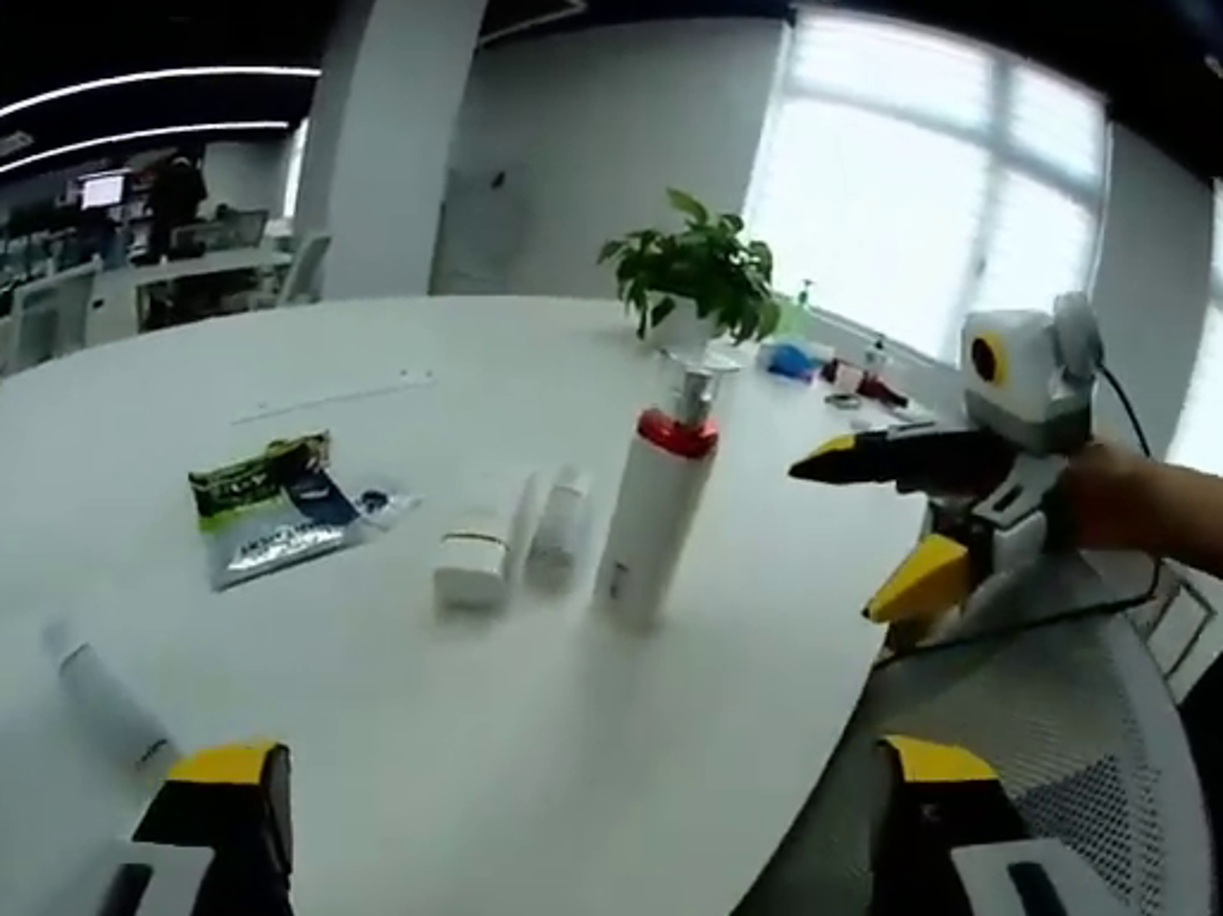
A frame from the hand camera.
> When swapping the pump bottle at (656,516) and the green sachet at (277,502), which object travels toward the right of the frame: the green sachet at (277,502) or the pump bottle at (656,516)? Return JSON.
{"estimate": "the green sachet"}
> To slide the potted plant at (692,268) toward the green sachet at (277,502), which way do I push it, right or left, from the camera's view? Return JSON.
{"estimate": "left"}
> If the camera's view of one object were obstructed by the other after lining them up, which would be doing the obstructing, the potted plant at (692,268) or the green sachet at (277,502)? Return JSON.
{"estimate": "the green sachet"}
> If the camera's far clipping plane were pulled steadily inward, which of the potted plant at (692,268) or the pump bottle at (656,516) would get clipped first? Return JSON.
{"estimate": "the potted plant"}
